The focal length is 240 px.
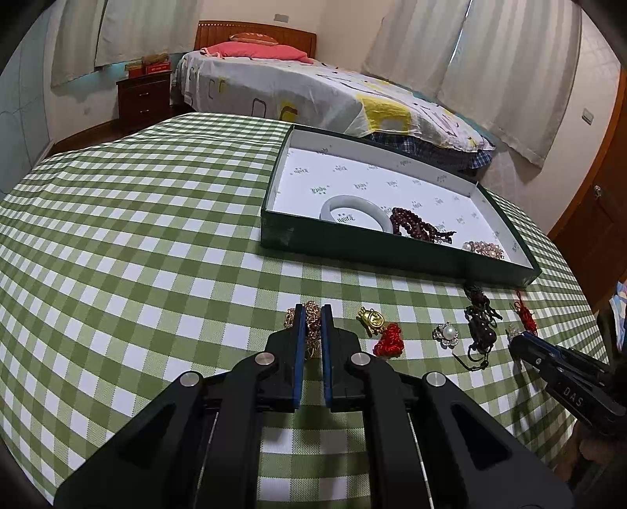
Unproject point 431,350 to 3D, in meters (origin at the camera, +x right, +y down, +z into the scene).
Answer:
(0.083, 0.069, 0.146)

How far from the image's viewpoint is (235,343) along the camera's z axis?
0.124 metres

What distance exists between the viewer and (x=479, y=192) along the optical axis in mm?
336

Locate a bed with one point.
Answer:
[314, 86]

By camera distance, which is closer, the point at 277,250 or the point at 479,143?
the point at 277,250

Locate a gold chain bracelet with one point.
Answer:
[312,333]

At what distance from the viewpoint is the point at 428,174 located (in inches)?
13.34

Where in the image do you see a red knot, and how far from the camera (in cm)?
[390,342], 13.4 cm

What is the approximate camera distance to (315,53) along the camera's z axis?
2.075 meters

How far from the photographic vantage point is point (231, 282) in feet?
0.497

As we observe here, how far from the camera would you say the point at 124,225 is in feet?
0.523

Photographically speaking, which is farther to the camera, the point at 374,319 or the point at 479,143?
the point at 479,143

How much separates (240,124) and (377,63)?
1.938 m

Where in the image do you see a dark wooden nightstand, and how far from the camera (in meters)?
(143,98), 1.218 meters

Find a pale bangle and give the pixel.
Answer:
(355, 213)

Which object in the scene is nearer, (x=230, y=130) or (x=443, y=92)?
(x=230, y=130)

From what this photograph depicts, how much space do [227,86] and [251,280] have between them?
1.062 meters

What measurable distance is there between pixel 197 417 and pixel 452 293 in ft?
0.687

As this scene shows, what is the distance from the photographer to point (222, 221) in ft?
0.617

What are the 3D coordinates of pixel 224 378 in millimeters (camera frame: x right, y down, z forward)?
(-29, 41, 67)

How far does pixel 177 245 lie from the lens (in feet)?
0.527

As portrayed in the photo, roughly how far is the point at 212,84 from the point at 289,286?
129.6 cm
